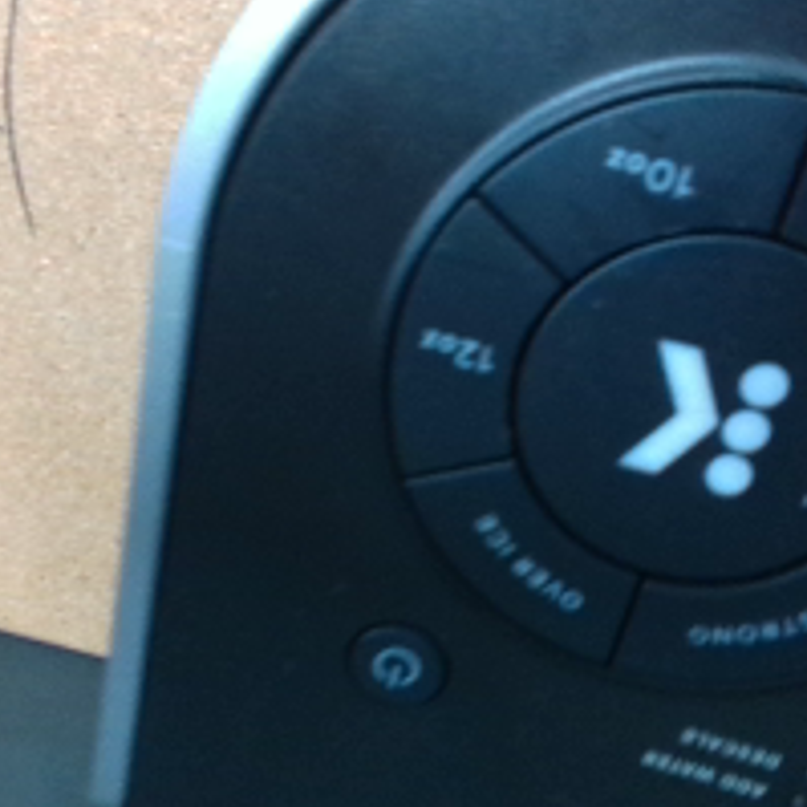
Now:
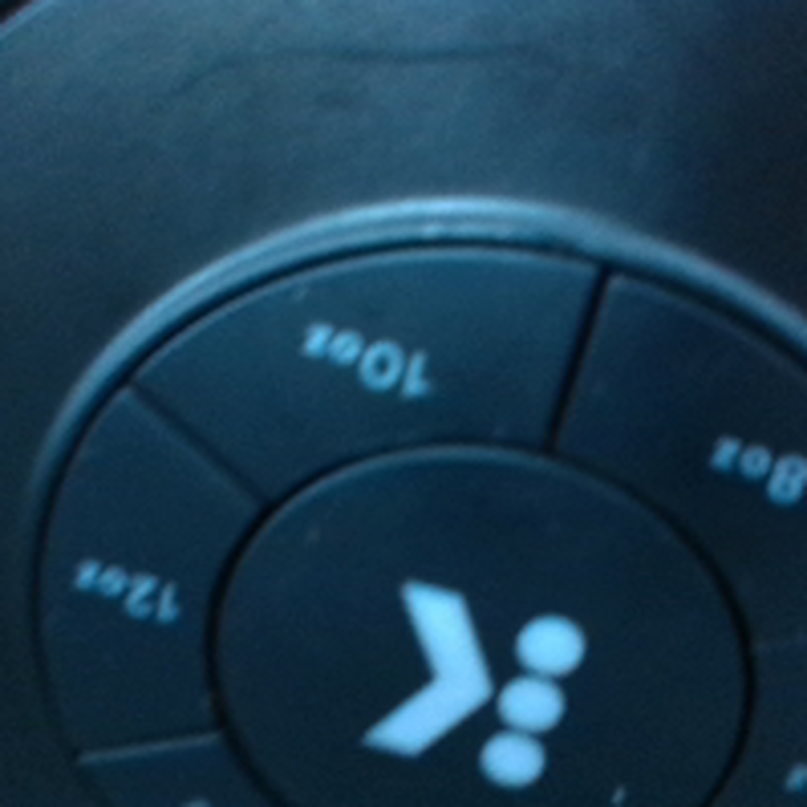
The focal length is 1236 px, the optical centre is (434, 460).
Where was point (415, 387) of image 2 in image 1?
[683, 191]
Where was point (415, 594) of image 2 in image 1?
[667, 348]
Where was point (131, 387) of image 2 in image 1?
[477, 197]
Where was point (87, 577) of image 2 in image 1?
[429, 340]
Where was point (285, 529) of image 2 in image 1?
[577, 301]
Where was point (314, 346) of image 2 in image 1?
[613, 162]
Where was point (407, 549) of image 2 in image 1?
[664, 314]
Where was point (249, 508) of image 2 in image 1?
[552, 286]
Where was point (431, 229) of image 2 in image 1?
[706, 75]
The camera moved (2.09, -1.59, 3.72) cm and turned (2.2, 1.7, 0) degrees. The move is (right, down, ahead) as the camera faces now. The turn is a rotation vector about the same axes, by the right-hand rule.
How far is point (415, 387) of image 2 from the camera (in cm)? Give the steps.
In image 1: (683, 191)
Lens distortion: small
Without the rotation = (683, 191) rotated by (-2.2, -1.7, 0) degrees = (643, 242)
Disparity in x = 643 - 415 = 228 px
Pixels from centre = 643 - 434 = 209 px
Depth = (focal length · move right - pixels from centre · move ahead) / disparity = (1236 · 2.09 - 209 · 3.72) / 228 = (2583.24 - 777.48) / 228 = 1805.76 / 228 = 7.9 cm
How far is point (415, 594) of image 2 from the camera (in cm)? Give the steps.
In image 1: (667, 348)
Lens distortion: small
Without the rotation = (667, 348) rotated by (-2.2, -1.7, 0) degrees = (629, 396)
Disparity in x = 629 - 415 = 214 px
Pixels from centre = 629 - 434 = 195 px
Depth = (focal length · move right - pixels from centre · move ahead) / disparity = (1236 · 2.09 - 195 · 3.72) / 214 = (2583.24 - 725.4) / 214 = 1857.84 / 214 = 8.7 cm
